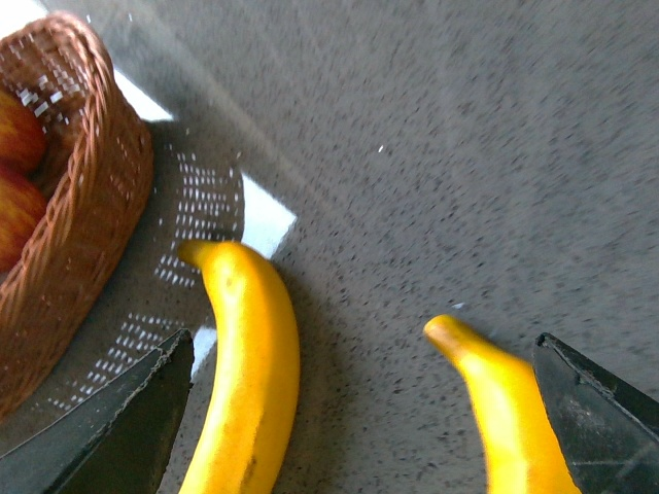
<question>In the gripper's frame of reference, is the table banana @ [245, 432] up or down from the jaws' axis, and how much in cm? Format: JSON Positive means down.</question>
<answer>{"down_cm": 9.1}</answer>
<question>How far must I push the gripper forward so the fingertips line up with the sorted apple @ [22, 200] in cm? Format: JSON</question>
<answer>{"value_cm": 17.0}</answer>
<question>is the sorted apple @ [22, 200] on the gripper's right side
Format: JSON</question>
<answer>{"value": false}</answer>
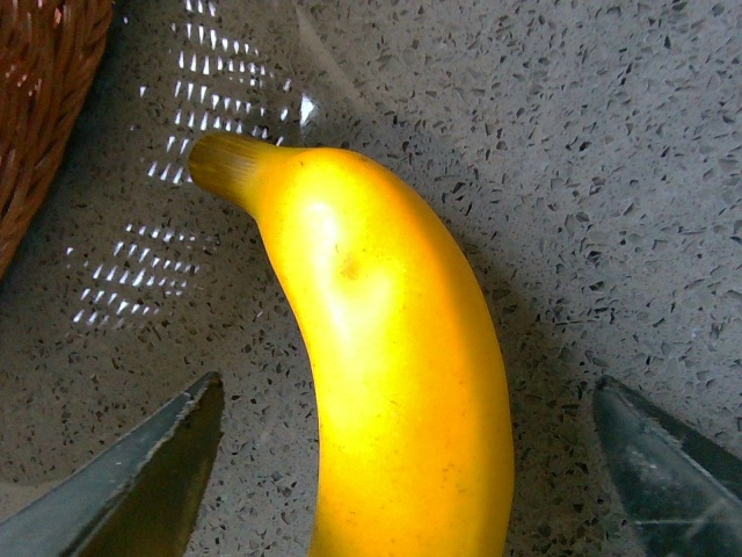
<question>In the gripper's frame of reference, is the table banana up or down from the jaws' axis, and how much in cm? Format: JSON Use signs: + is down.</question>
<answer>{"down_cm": -2.6}</answer>
